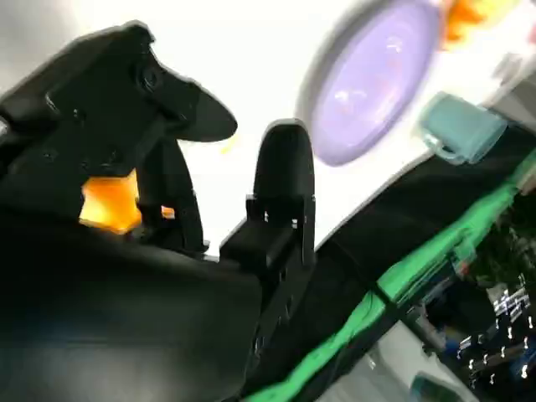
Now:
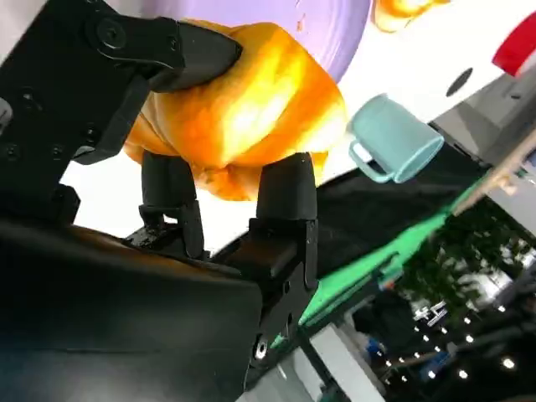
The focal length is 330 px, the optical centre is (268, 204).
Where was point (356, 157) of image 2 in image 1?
[432, 147]
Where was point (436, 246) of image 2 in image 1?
[505, 227]
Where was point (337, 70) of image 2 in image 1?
[418, 87]
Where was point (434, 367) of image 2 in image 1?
[526, 359]
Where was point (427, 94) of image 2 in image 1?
[480, 85]
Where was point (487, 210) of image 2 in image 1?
out of view
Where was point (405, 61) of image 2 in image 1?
[461, 66]
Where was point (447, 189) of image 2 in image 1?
[510, 166]
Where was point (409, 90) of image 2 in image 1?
[465, 86]
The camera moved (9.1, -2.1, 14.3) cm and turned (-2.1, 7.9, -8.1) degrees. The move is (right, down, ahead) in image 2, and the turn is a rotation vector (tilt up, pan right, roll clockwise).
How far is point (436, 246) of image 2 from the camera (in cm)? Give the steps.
Match in image 1: (505, 227)
Lens distortion: small
With the camera's turn undone = (505, 227) rotated by (2.1, -7.9, 8.1) degrees = (437, 241)
Shift in y = 241 - 246 = -5 px, too small to triangulate
Estimated depth ≈ 362.8 cm
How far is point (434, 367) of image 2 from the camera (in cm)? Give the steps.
Match in image 1: (526, 359)
Lens distortion: small
With the camera's turn undone = (526, 359) rotated by (2.1, -7.9, 8.1) degrees = (436, 360)
Shift in y = 360 - 367 = -7 px, too small to triangulate
Estimated depth ≈ 446.9 cm
